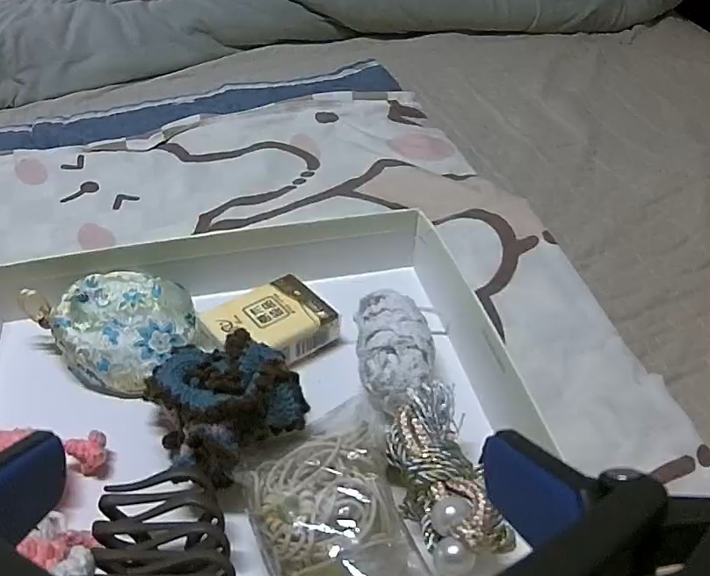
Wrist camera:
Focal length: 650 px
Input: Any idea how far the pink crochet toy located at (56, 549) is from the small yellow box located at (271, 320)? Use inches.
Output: Estimated: 7.5 inches.
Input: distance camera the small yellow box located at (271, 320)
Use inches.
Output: The camera is 15.6 inches from the small yellow box located at (271, 320).
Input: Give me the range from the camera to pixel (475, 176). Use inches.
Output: 22.2 inches.
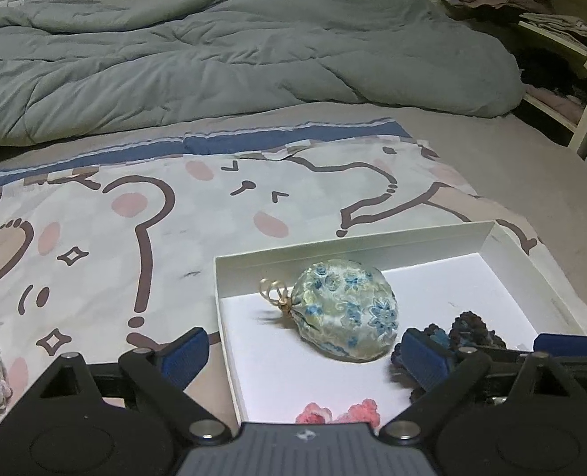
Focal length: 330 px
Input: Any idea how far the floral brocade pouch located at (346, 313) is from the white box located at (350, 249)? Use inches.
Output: Estimated: 2.7 inches.
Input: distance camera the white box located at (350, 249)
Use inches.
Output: The camera is 11.5 inches from the white box located at (350, 249).
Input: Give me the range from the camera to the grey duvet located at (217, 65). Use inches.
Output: 22.7 inches.
